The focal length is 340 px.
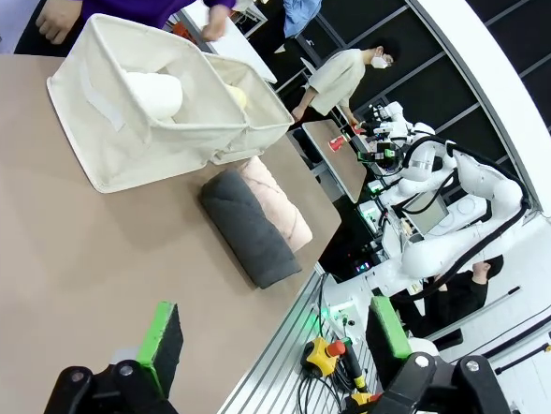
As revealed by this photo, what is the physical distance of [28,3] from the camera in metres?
1.40

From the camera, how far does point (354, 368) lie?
91.9 centimetres

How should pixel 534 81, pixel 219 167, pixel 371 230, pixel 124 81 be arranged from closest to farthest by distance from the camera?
pixel 124 81, pixel 219 167, pixel 371 230, pixel 534 81

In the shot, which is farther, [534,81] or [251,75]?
[534,81]

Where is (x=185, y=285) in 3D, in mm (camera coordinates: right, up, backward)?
(-125, -109, -455)

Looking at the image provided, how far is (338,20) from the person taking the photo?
13.811 feet

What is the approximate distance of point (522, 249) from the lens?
3.28 m

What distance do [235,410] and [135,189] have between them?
44.2 centimetres

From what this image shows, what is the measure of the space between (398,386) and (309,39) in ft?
16.44

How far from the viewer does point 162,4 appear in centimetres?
69.7

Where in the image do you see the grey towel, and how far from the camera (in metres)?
(249,228), 0.552 metres

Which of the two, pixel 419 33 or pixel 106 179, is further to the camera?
pixel 419 33

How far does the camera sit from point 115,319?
1.105 ft

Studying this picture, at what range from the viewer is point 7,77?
35.0cm

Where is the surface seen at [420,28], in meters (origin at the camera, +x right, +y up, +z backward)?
(1.914, 2.353, -3.765)

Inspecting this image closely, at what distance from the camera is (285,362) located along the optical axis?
762 millimetres

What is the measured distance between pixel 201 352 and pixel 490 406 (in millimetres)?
398

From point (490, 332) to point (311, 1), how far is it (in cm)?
365.5
